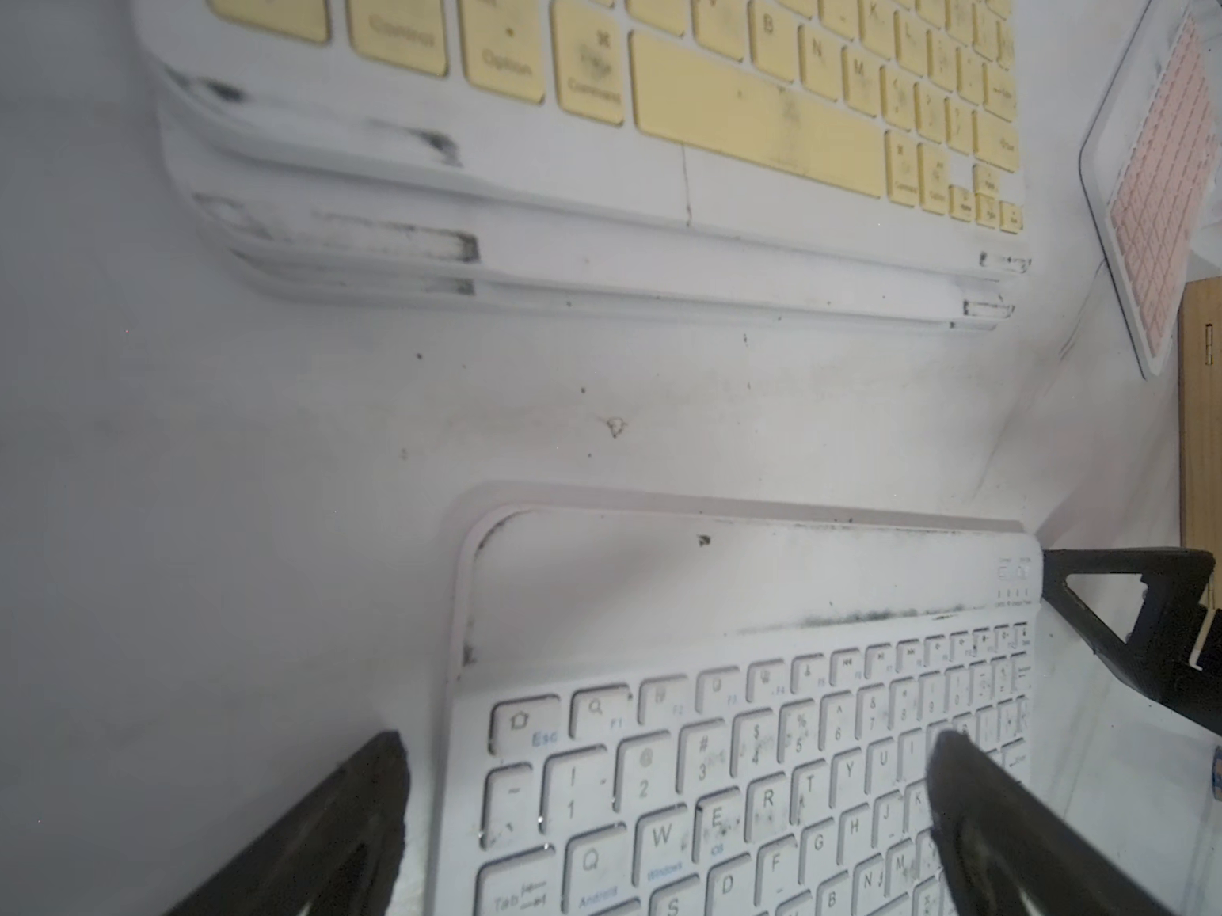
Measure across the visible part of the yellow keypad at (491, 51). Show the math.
Real size ≈ 1.4 cm
Opposite edges: (463, 53), (542, 48)
Size in the image = √((542 - 463)² + (53 - 48)²) = 79 px
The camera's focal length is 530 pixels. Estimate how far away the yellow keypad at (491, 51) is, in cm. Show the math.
Distance = focal length × real size / size in the image = 530 × 1.4 / 79 = 9.4 cm
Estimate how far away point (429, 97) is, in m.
0.084
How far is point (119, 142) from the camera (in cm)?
7.6
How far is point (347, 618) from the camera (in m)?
0.093
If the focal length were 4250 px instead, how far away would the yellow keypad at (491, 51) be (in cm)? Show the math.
Distance = focal length × real size / size in the image = 4250 × 1.4 / 79 = 75.3 cm
